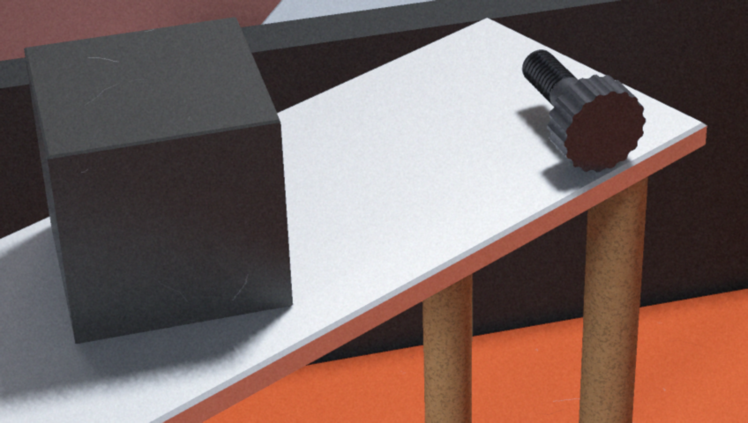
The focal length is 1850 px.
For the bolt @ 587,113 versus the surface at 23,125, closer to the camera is the bolt @ 587,113.
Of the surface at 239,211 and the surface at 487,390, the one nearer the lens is the surface at 239,211.
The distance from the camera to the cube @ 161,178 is 16.2 in.
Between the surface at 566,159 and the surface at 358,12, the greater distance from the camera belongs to the surface at 358,12.
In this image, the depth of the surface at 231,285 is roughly 17.0 in.
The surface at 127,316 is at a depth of 16.9 in.
